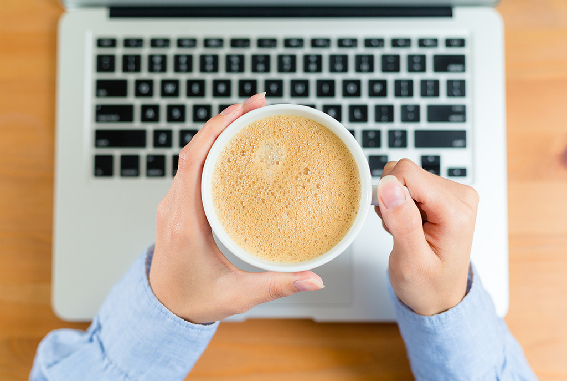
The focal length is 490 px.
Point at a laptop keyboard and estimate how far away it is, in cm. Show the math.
Location: (288, 70)
Edges: (93, 93), (470, 93)
Apparent size = 470 - 93 = 377 px
True size: about 27.2 cm
Distance from the camera = focal length * true size / apparent size = 490 * 27.2 / 377 = 35.4 cm
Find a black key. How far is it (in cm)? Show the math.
Location: (441, 138)
Edges: (415, 138), (466, 139)
Apparent size = sqrt((466 - 415)^2 + (139 - 138)^2) = 51 px
True size: about 3.6 cm
Distance from the camera = focal length * true size / apparent size = 490 * 3.6 / 51 = 34.6 cm
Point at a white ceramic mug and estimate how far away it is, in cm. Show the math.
Location: (326, 123)
Edges: (201, 191), (371, 177)
Apparent size = sqrt((371 - 201)^2 + (191 - 177)^2) = 171 px
True size: about 9.1 cm
Distance from the camera = focal length * true size / apparent size = 490 * 9.1 / 171 = 26.1 cm
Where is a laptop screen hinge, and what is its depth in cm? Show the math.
Location: (280, 12)
Edges: (110, 12), (450, 12)
Apparent size = 450 - 110 = 340 px
True size: about 25.1 cm
Distance from the camera = focal length * true size / apparent size = 490 * 25.1 / 340 = 36.2 cm
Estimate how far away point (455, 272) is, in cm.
29.2
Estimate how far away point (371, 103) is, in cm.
35.2
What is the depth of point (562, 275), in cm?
38.0
